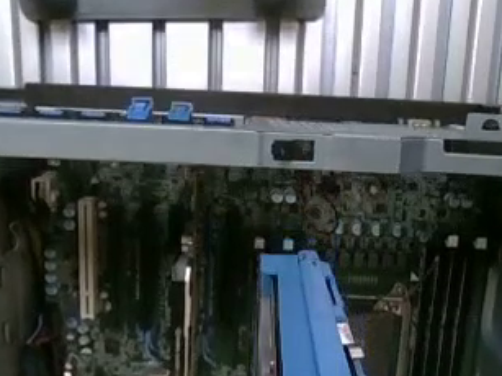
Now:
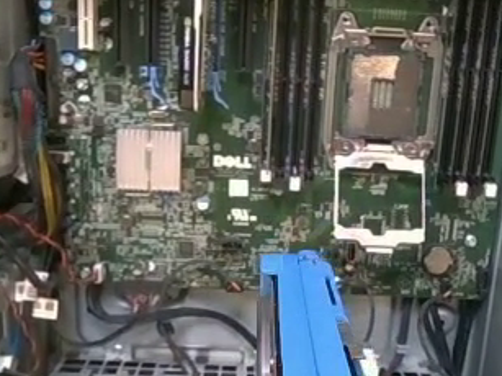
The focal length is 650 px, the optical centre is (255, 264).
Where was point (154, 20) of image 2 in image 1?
[149, 284]
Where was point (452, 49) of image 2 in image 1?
[419, 309]
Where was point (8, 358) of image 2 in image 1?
out of view
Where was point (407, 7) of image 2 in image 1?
[379, 274]
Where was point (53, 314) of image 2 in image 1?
out of view
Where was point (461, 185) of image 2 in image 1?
out of view
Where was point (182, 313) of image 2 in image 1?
out of view
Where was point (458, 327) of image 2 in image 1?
out of view
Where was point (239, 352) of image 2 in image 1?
out of view
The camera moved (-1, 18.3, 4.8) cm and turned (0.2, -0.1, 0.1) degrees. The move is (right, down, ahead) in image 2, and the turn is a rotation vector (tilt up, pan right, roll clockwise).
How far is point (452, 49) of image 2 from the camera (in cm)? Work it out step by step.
In image 1: (419, 309)
Lens distortion: small
With the camera's turn undone = (419, 309) rotated by (-0.2, 0.1, -0.1) degrees = (420, 311)
Parallax in y = 311 - 49 = 262 px
Pixels from centre = 311 - 264 = 47 px
Depth = (focal length · move down - pixels from centre · move ahead) / parallax = (650 · 18.3 - 47 · 4.8) / 262 = (11895 - 225.6) / 262 = 11669.4 / 262 = 44.5 cm
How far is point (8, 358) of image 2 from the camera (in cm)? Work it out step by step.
In image 1: out of view, so can't triangulate
Estimated depth ≈ 41.2 cm
